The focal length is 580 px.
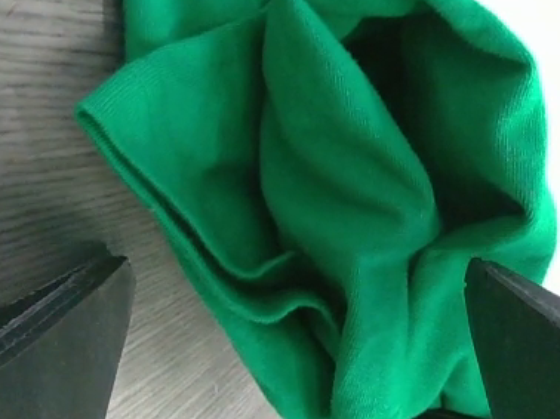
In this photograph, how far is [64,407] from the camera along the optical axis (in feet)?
0.364

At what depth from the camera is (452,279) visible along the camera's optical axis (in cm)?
14.9

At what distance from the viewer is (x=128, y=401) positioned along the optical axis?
0.177m

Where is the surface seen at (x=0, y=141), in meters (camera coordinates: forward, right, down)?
(0.115, -0.054, -0.013)

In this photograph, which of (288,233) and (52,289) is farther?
(288,233)

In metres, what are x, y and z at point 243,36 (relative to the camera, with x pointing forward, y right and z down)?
(0.140, -0.009, -0.042)

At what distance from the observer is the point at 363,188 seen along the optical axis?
13.3 cm

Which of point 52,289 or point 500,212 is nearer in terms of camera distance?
point 52,289

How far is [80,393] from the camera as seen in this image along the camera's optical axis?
11.8 cm

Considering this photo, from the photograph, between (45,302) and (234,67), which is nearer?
(45,302)

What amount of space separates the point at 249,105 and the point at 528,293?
0.259 feet

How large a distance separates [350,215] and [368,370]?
37 mm

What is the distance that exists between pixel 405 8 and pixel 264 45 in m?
0.033

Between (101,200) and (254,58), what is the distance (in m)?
0.052

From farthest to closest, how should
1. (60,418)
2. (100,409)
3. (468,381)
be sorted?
(468,381)
(100,409)
(60,418)

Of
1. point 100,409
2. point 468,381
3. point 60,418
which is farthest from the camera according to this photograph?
point 468,381

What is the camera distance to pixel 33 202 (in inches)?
4.98

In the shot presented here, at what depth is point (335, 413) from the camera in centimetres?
14.1

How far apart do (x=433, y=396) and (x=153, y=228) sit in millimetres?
94

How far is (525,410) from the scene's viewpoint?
10.8 centimetres

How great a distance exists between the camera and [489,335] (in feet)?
0.420

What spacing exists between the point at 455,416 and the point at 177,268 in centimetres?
10.2

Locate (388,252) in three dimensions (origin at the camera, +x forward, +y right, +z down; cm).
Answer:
(13.7, 2.6, 1.0)
